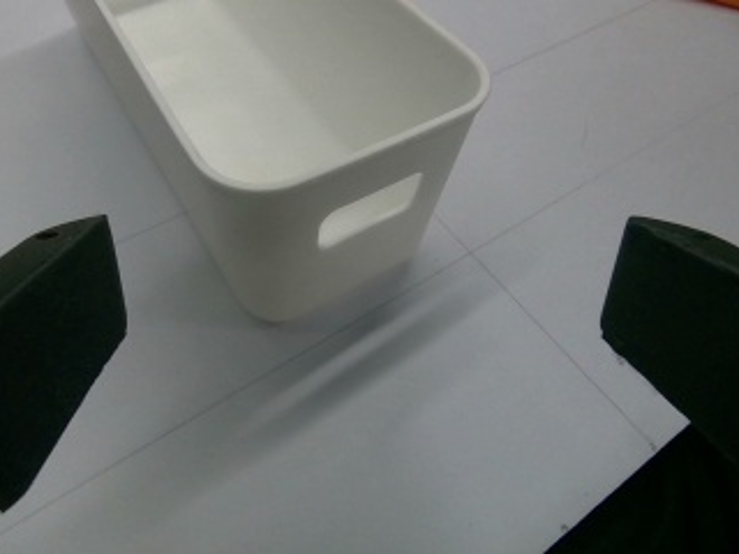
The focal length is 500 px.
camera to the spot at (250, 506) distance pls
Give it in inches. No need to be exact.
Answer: 7 in
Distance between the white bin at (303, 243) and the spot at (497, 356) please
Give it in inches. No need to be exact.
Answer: 4 in
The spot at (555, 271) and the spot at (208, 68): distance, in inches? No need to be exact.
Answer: 9 in
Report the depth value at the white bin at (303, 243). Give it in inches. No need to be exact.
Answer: 6 in
